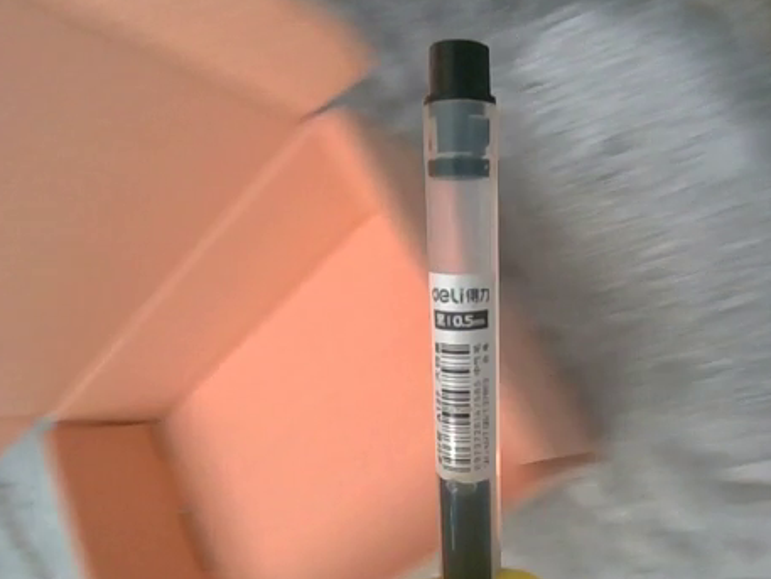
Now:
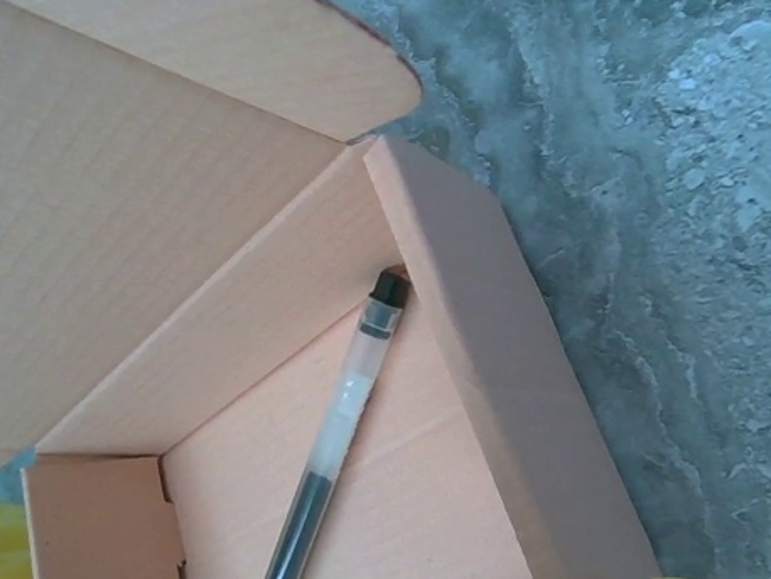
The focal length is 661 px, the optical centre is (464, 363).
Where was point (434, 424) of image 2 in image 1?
[386, 341]
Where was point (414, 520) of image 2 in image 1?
[379, 418]
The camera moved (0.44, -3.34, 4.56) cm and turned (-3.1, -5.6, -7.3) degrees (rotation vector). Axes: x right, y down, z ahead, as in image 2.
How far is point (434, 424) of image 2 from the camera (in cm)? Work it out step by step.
In image 1: (386, 341)
Lens distortion: small
With the camera's turn undone = (386, 341) rotated by (3.1, 5.6, 7.3) degrees = (456, 300)
Disparity in y = 300 − 424 = -124 px
Pixels from centre = 300 − 363 = -63 px
Depth = (focal length × move down − pixels from centre × move ahead) ÷ disparity = (661 × (-3.34) − (-63) × 4.56) ÷ (-124) = (-2207.74 − (-287.28)) ÷ (-124) = -1920.46 ÷ (-124) = 15.5 cm
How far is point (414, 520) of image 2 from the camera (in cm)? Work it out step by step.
In image 1: (379, 418)
Lens distortion: small
With the camera's turn undone = (379, 418) rotated by (3.1, 5.6, 7.3) degrees = (440, 375)
Disparity in y = 375 − 520 = -145 px
Pixels from centre = 375 − 363 = 12 px
Depth = (focal length × move down − pixels from centre × move ahead) ÷ disparity = (661 × (-3.34) − 12 × 4.56) ÷ (-145) = (-2207.74 − 54.72) ÷ (-145) = -2262.46 ÷ (-145) = 15.6 cm
